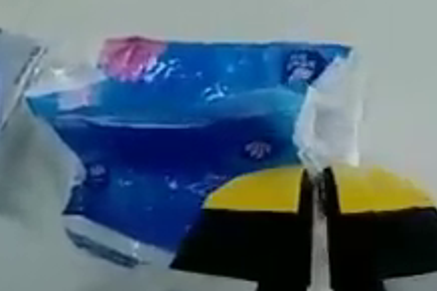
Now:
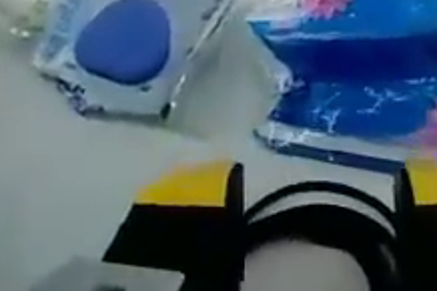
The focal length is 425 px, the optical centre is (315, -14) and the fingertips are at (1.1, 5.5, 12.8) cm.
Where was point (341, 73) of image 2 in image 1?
[136, 160]
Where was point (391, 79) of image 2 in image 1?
[194, 173]
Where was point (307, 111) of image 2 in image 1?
[107, 204]
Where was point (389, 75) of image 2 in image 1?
[191, 168]
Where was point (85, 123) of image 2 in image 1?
out of view
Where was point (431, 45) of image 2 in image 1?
[234, 135]
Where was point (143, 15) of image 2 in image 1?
out of view
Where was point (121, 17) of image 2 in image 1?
out of view
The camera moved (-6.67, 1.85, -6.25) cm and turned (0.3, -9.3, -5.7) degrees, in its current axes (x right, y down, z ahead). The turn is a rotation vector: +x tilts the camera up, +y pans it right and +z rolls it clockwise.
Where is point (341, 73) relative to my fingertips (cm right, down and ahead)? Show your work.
Same point in image 1: (136, 160)
Lens distortion: too large to triangulate
Depth by eye ≈ 21.9 cm
Right of the camera = (x - centre x) · depth / focal length = (341 - 315) · 21.9 / 425 = 1.3 cm
Down from the camera = (y - centre y) · depth / focal length = (73 - (-14)) · 21.9 / 425 = 4.5 cm
Offset = (right, down, depth) - fingertips = (1.3, 4.5, 21.9) - (1.1, 5.5, 12.8) = (0.2, -1.0, 9.1) cm
Between the fingers? no
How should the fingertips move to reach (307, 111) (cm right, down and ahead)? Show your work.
Same point in image 1: (107, 204)
Lens distortion: too large to triangulate
Depth by eye ≈ 22.1 cm
Right of the camera ≈ -0.4 cm
Down from the camera ≈ 6.7 cm
Offset = (right, down, depth) - fingertips = (-0.4, 6.7, 22.1) - (1.1, 5.5, 12.8) = (-1.5, 1.2, 9.3) cm
Between the fingers? no
